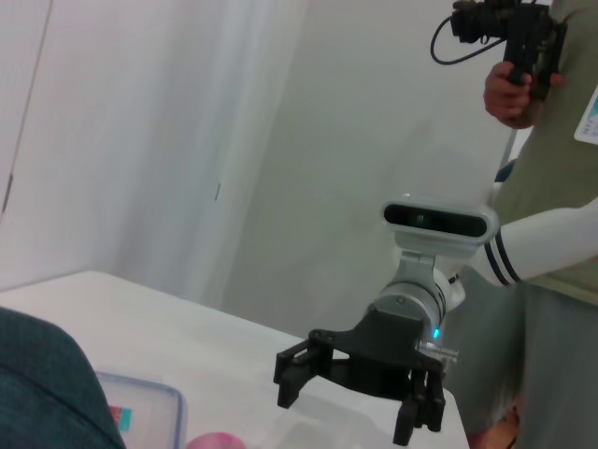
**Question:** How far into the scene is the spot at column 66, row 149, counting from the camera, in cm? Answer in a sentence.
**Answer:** From the viewpoint of this photo, the spot at column 66, row 149 is 70.3 centimeters away.

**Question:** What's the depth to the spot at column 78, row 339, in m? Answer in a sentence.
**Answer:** The spot at column 78, row 339 has a depth from the camera of 0.643 meters.

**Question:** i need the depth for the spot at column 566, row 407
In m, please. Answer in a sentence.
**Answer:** The distance from the camera to the spot at column 566, row 407 is 0.787 meters.

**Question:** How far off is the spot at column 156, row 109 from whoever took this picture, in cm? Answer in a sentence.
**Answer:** From the lens, the spot at column 156, row 109 is about 88.4 centimeters away.

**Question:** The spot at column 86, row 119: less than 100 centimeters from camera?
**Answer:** yes

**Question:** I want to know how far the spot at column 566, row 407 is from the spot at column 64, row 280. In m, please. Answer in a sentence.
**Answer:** The vector from the spot at column 566, row 407 to the spot at column 64, row 280 has a length of 0.720 meters.

